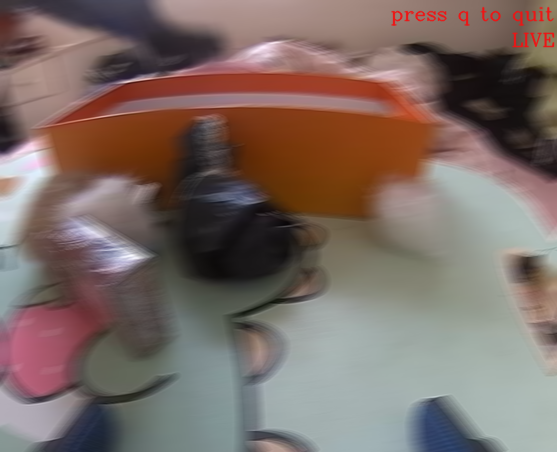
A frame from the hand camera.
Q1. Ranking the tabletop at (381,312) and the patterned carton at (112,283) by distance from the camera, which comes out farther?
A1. tabletop

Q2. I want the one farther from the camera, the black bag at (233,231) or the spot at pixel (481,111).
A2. spot at pixel (481,111)

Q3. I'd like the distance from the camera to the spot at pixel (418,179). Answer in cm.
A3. 18.9

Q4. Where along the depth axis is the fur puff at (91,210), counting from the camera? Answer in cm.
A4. 14.5

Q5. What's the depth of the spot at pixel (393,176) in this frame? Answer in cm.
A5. 19.1

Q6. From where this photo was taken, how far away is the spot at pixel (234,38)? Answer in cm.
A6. 132.8

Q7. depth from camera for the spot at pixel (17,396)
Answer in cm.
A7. 10.5

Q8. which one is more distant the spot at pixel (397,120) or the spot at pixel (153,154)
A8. spot at pixel (153,154)

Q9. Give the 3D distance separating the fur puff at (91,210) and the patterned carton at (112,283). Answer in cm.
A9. 5.6

